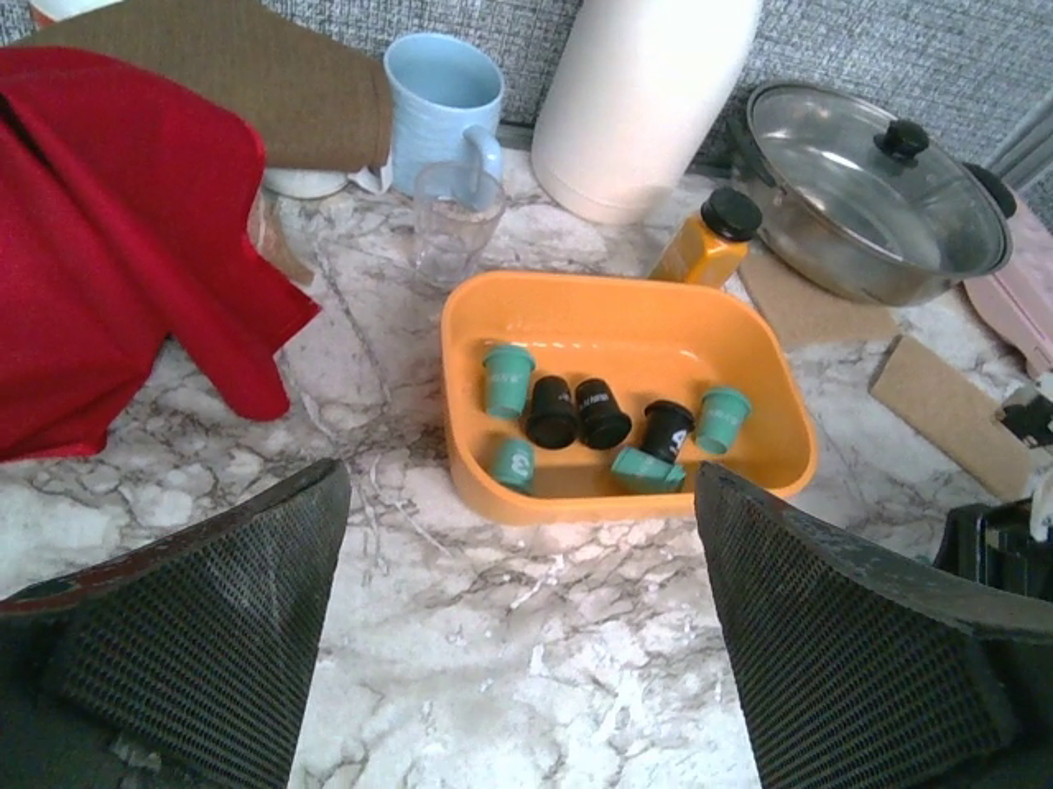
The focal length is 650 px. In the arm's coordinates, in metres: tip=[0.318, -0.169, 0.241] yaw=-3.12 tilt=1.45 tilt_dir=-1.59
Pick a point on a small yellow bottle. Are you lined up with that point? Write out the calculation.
Small yellow bottle: at (708, 247)
Going straight down, the gripper lands at: (386, 659)
Offset right in the picture ~ 0.191 m
Offset up in the picture ~ 0.275 m
Picture right, in the arm's axes = (cos(yaw), sin(yaw)) = (cos(-3.12), sin(-3.12)) = (-1.000, -0.022)
Picture up, in the arm's axes = (-sin(yaw), cos(yaw)) = (0.022, -1.000)
Move = offset right * picture right + offset up * picture up = 0.191 * (-1.000, -0.022) + 0.275 * (0.022, -1.000) = (-0.185, -0.279) m
New position = tip + move = (0.318, -0.169) + (-0.185, -0.279) = (0.133, -0.448) m
Length of the move = sqrt((-0.185)**2 + (-0.279)**2) = 0.335 m
Lined up (within 0.02 m)? 0.335 >= 0.02, so no
